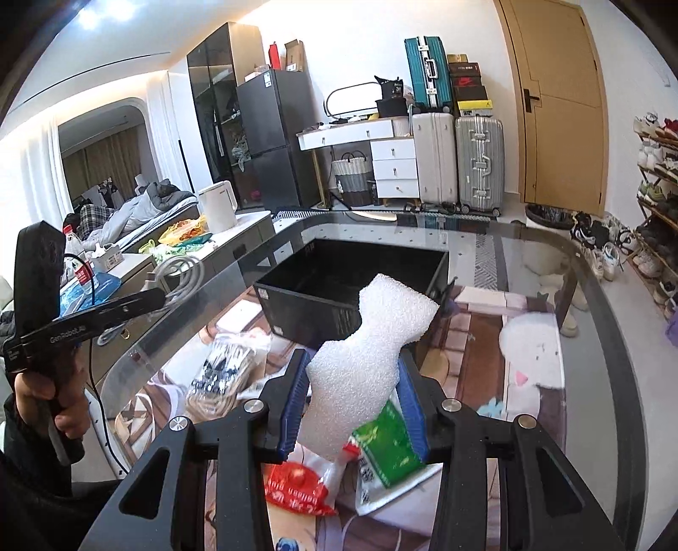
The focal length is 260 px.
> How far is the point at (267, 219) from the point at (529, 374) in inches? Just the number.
47.0
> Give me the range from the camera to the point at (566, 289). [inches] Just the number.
12.1
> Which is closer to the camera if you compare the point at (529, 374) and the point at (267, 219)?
point at (529, 374)
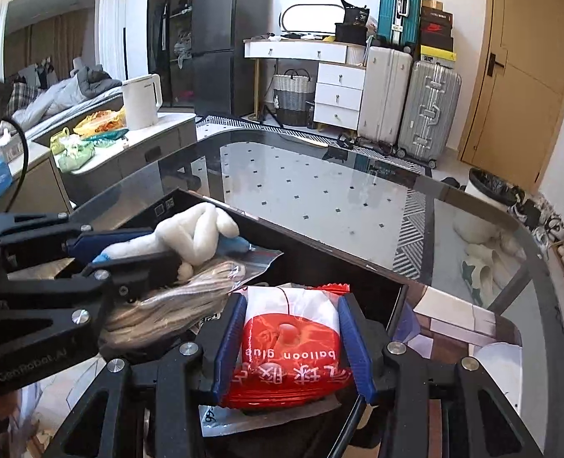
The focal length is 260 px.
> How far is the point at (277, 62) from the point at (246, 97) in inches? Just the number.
17.5
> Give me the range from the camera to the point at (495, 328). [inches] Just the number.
6.6
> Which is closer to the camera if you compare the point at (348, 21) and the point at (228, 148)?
point at (228, 148)
